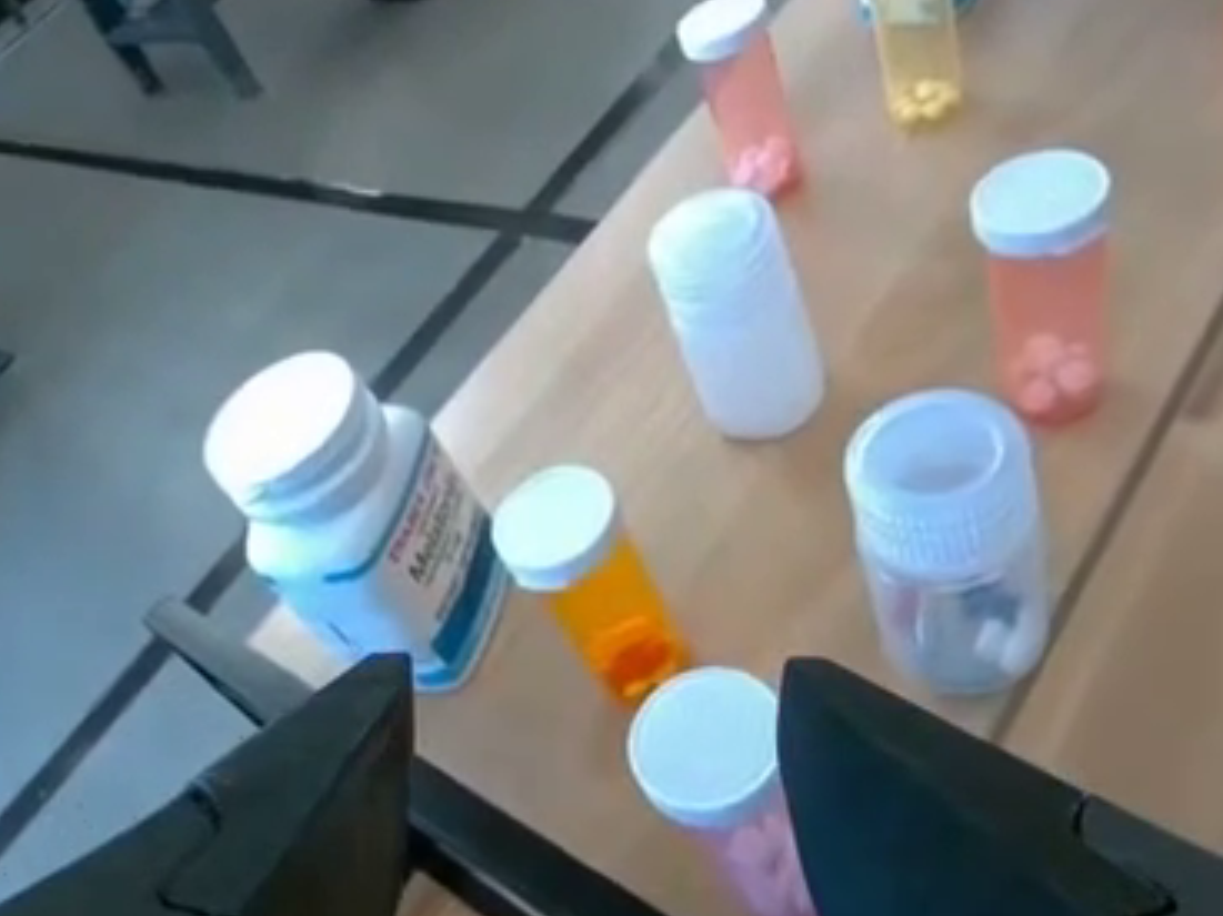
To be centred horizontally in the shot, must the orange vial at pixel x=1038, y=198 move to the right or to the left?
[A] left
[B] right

A

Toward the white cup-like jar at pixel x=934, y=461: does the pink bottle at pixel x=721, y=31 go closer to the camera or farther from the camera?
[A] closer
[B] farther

A

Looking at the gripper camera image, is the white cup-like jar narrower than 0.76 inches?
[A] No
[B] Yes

A

